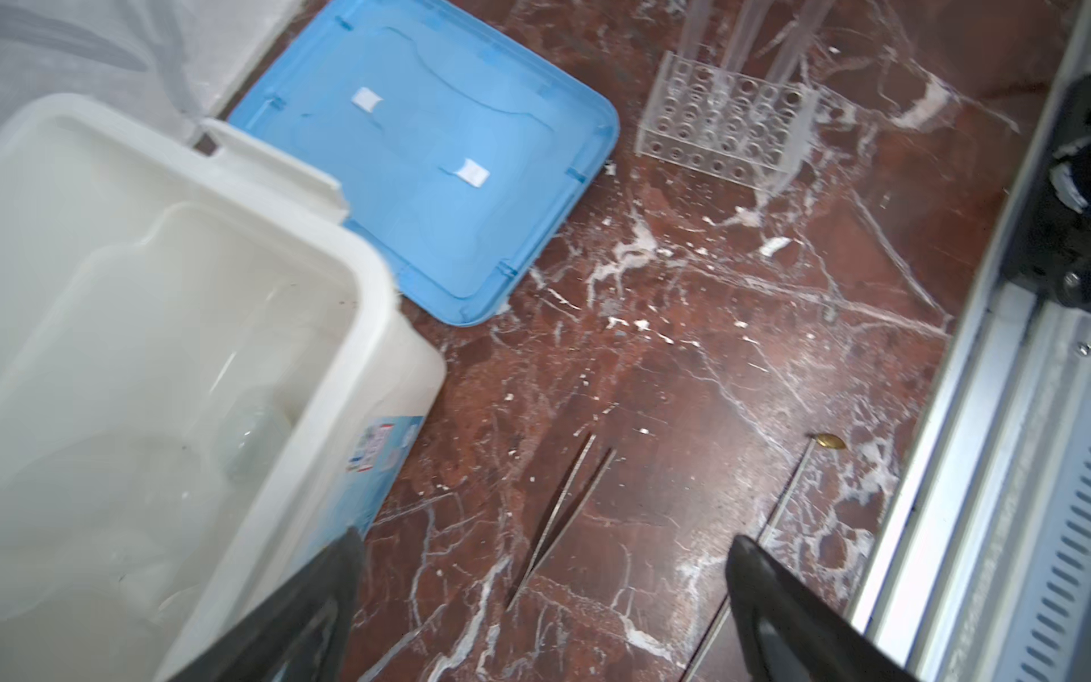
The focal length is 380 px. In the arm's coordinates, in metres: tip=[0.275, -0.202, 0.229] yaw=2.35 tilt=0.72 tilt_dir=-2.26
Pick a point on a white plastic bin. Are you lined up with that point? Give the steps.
White plastic bin: pixel (221, 379)
Spot straight below the gripper: (565, 480)
Gap right in the image ≈ -0.305 m
Gap up in the image ≈ 0.082 m
Image right, in the arm's axes = (cos(yaw), sin(yaw)) = (cos(2.35), sin(2.35)) = (-0.703, 0.711)
Image up, in the arm's axes = (-sin(yaw), cos(yaw)) = (-0.711, -0.703)
Move = gap right × image right + gap up × image up = -0.305 × (-0.703, 0.711) + 0.082 × (-0.711, -0.703) = (0.156, -0.275) m
Target = tip + move = (0.275, -0.202) + (0.156, -0.275) = (0.431, -0.477) m
Length of the move = √(0.156² + (-0.275)²) = 0.316 m
Lined up (within 0.02 m)? 0.316 ≥ 0.02, so no
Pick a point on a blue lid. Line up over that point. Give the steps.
Blue lid: pixel (463, 140)
Spot straight below the gripper: (565, 480)
Gap right in the image ≈ -0.091 m
Gap up in the image ≈ 0.294 m
Image right, in the arm's axes = (cos(yaw), sin(yaw)) = (cos(2.35), sin(2.35)) = (-0.703, 0.711)
Image up, in the arm's axes = (-sin(yaw), cos(yaw)) = (-0.711, -0.703)
Move = gap right × image right + gap up × image up = -0.091 × (-0.703, 0.711) + 0.294 × (-0.711, -0.703) = (-0.145, -0.271) m
Target = tip + move = (0.275, -0.202) + (-0.145, -0.271) = (0.130, -0.473) m
Length of the move = √((-0.145)² + (-0.271)²) = 0.307 m
Already lined up (within 0.02 m)? 0.307 ≥ 0.02, so no
